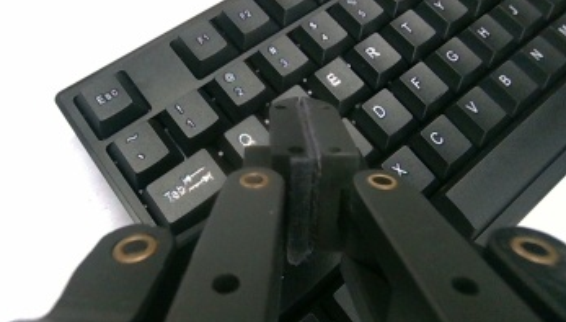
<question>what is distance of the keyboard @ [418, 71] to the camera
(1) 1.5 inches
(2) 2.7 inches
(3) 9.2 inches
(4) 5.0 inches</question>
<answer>(4)</answer>
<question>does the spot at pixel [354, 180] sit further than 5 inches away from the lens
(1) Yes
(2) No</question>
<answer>(2)</answer>
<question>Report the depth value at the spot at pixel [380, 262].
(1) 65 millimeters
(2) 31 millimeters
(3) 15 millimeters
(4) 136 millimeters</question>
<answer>(1)</answer>
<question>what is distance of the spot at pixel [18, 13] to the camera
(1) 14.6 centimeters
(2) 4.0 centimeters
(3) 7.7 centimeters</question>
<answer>(1)</answer>
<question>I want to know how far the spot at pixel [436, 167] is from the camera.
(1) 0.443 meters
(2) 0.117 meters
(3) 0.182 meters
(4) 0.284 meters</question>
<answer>(2)</answer>
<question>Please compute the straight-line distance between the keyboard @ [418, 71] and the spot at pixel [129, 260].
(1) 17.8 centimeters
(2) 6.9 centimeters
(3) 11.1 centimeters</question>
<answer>(3)</answer>
